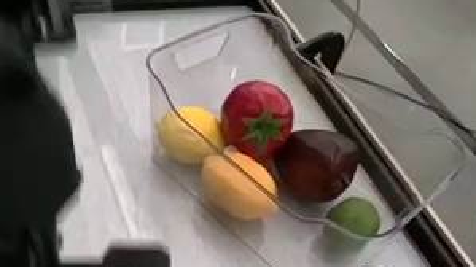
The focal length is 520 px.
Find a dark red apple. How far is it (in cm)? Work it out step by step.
Position in the image: (320, 154)
Endpoints: (290, 135), (344, 189)
Apparent size = √((344 - 290)² + (189 - 135)²) = 76 px
Physical size ≈ 7.2 cm
Distance = focal length · physical size / apparent size = 520 · 7.2 / 76 = 49.3 cm
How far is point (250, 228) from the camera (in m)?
0.48
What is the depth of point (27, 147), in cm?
20.0
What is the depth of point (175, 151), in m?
0.50
